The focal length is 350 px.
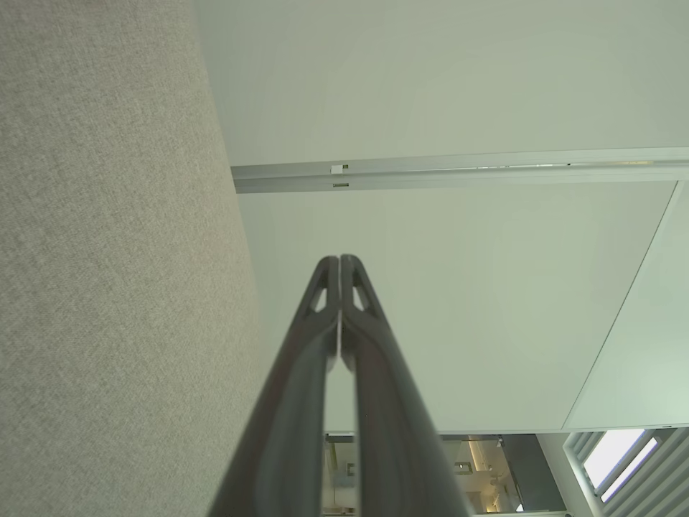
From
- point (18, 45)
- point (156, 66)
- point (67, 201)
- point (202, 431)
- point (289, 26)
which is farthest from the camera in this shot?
point (289, 26)

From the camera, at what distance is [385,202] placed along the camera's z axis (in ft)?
2.539

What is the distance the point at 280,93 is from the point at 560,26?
49.4cm

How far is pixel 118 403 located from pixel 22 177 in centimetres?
13.7

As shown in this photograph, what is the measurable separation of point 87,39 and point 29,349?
160 mm

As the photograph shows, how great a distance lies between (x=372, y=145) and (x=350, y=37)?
0.196 metres

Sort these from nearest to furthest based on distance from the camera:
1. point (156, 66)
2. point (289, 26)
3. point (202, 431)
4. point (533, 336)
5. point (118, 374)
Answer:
1. point (118, 374)
2. point (156, 66)
3. point (202, 431)
4. point (289, 26)
5. point (533, 336)

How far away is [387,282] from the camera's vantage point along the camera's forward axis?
888mm

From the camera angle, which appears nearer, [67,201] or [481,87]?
[67,201]

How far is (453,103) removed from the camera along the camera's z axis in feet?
2.133

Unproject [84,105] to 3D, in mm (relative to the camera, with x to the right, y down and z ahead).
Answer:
(-137, -81, 172)

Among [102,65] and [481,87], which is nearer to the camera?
[102,65]

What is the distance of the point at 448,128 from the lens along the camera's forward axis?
678mm

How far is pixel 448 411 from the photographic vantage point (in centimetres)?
114.9

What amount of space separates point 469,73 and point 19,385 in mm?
716

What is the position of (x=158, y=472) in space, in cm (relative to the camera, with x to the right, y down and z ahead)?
(-13.1, 15.2, 24.1)

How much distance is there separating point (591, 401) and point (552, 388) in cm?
13.9

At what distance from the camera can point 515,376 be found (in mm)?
1038

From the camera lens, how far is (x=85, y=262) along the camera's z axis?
0.176 metres

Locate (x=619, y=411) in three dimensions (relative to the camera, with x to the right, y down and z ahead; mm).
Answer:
(848, 474, 1100)

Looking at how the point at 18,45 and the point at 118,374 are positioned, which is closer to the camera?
the point at 18,45

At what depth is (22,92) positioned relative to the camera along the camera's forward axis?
0.138 meters

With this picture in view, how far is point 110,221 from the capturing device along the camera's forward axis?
0.193 metres
